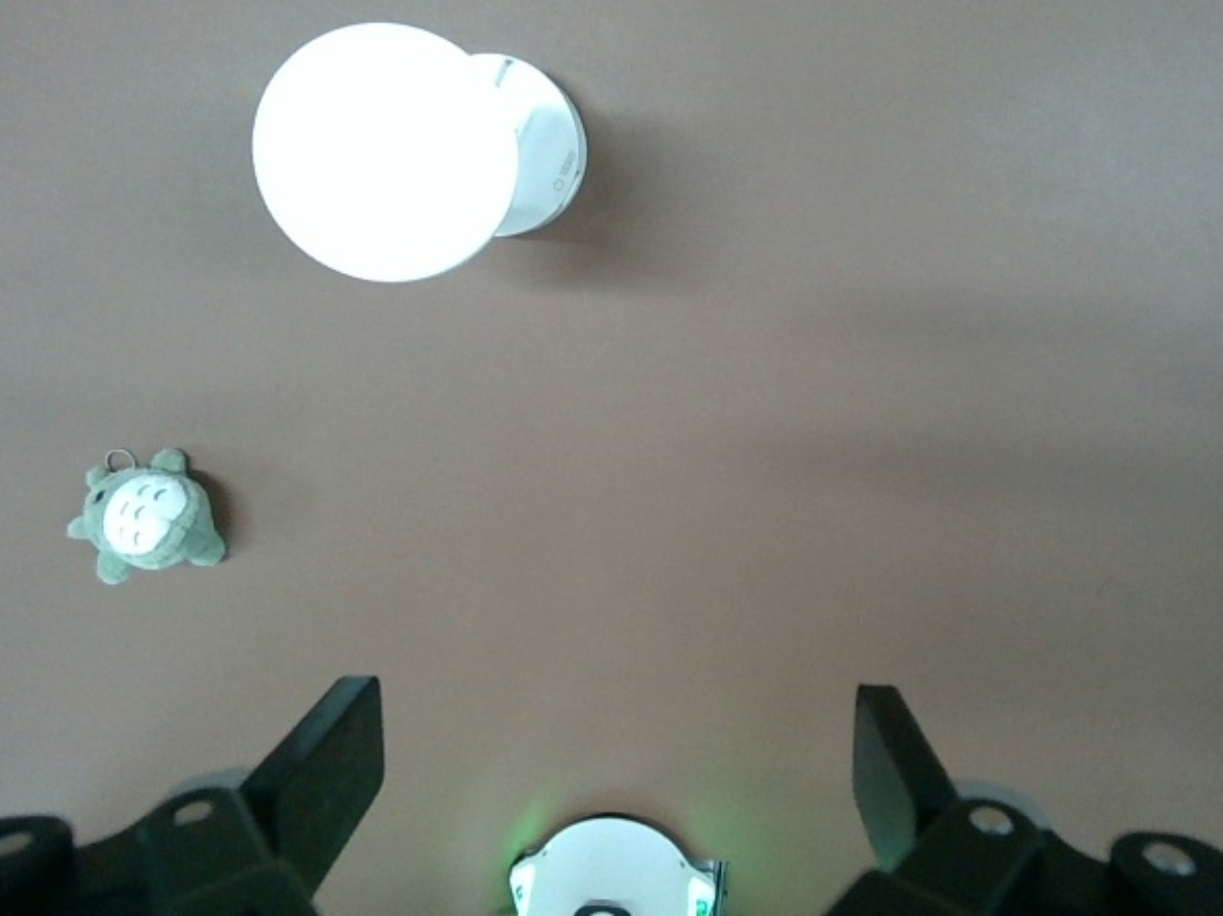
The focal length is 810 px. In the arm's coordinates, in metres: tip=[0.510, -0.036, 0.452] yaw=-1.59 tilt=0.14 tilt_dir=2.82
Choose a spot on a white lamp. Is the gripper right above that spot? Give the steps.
White lamp: at (407, 150)
Where the gripper would land: (681, 378)
Error right in the picture ≈ -0.115 m
Error up in the picture ≈ 0.142 m
Picture right, in the arm's axes = (cos(yaw), sin(yaw)) = (cos(-1.59), sin(-1.59)) = (-0.019, -1.000)
Picture up, in the arm's axes = (-sin(yaw), cos(yaw)) = (1.000, -0.019)
Move = error right · picture right + error up · picture up = -0.115 · (-0.019, -1.000) + 0.142 · (1.000, -0.019) = (0.144, 0.112) m
Target = tip + move = (0.510, -0.036) + (0.144, 0.112) = (0.654, 0.076) m
Length of the move = √(0.144² + 0.112²) = 0.182 m
Lined up (within 0.02 m)? 0.182 ≥ 0.02, so no
